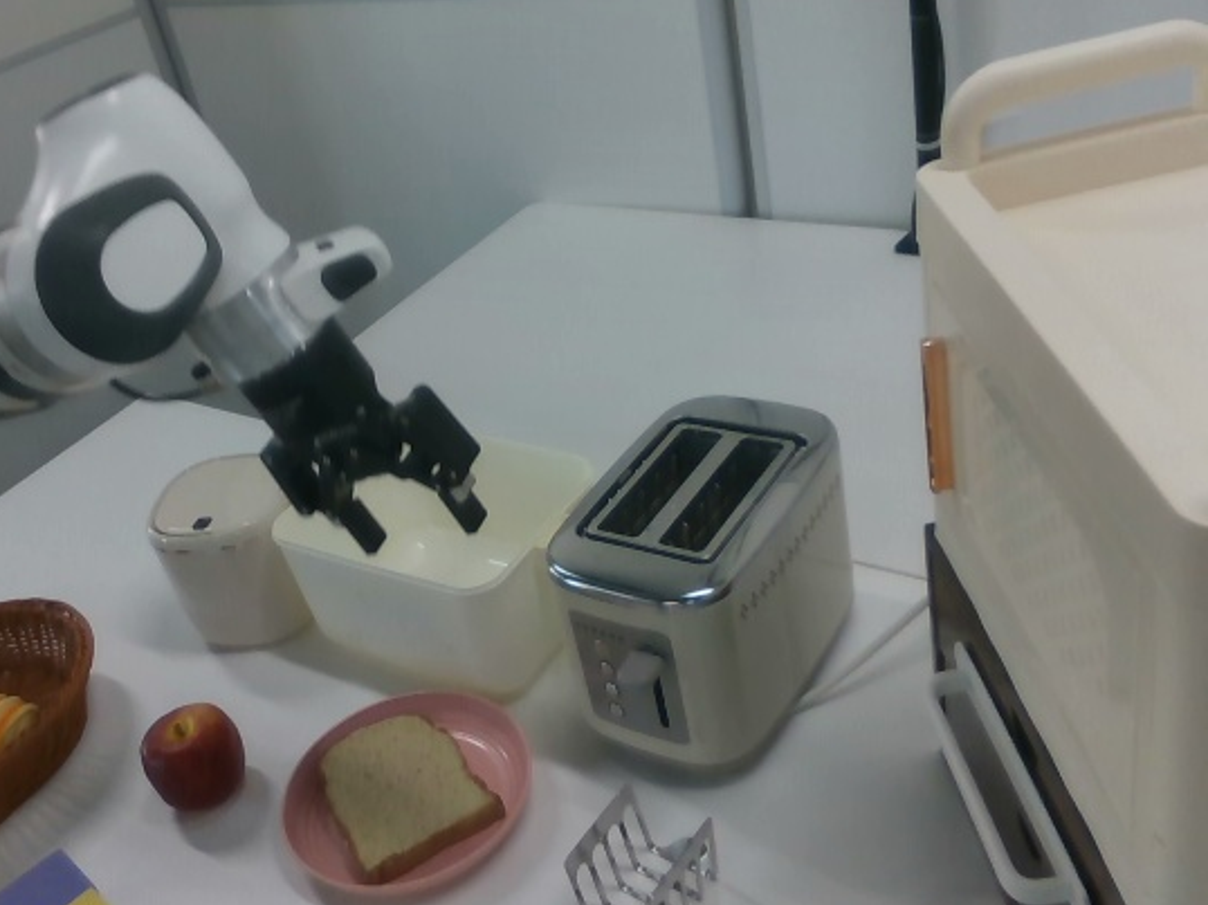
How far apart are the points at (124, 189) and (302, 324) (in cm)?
13.2
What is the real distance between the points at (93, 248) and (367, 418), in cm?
21.2
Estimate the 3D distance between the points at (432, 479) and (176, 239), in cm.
22.5
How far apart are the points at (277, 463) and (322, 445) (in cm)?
4.5
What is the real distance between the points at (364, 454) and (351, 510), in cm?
8.4
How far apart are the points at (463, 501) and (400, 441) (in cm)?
5.6
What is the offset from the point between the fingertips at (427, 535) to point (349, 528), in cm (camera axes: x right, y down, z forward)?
-5.4, -0.4, 0.9
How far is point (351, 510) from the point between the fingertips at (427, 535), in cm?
5.6
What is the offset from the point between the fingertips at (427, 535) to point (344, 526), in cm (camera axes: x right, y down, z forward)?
-5.7, -0.6, 0.9
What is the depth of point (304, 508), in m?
0.924
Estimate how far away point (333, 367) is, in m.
0.823
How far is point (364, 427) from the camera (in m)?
0.847
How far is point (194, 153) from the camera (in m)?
0.760
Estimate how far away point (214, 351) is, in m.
0.802
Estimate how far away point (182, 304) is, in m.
0.729
